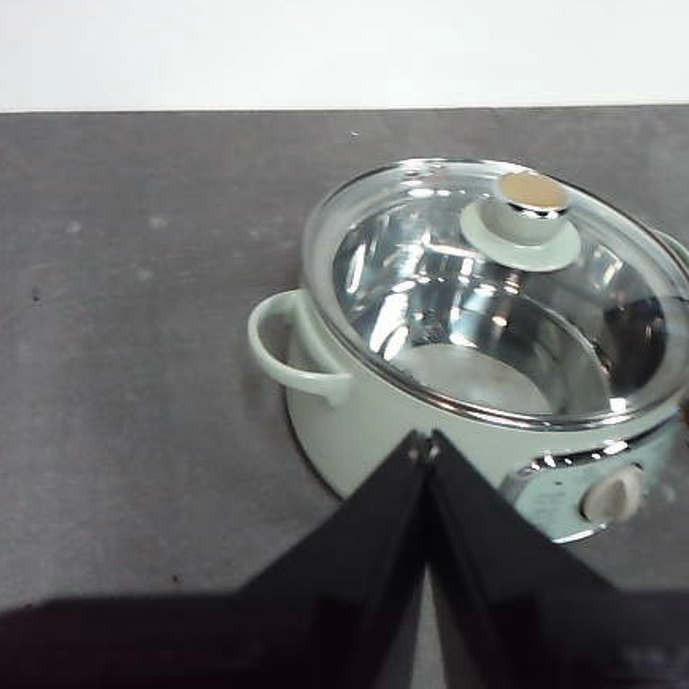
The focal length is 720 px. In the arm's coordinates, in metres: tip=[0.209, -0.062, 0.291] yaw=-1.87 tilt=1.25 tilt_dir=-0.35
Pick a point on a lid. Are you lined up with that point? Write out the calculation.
Lid: pixel (492, 288)
Spot straight below the gripper: below the image
Offset right in the image ≈ 0.085 m
Offset up in the image ≈ 0.335 m
Image right, in the arm's axes = (cos(yaw), sin(yaw)) = (cos(-1.87), sin(-1.87)) = (-0.295, -0.956)
Image up, in the arm's axes = (-sin(yaw), cos(yaw)) = (0.956, -0.295)
Move = offset right × image right + offset up × image up = 0.085 × (-0.295, -0.956) + 0.335 × (0.956, -0.295) = (0.295, -0.180) m
Target = tip + move = (0.209, -0.062) + (0.295, -0.180) = (0.504, -0.242) m
Distance to move = √(0.295² + (-0.180)²) = 0.346 m
Lined up (within 0.02 m)? 0.346 ≥ 0.02, so no
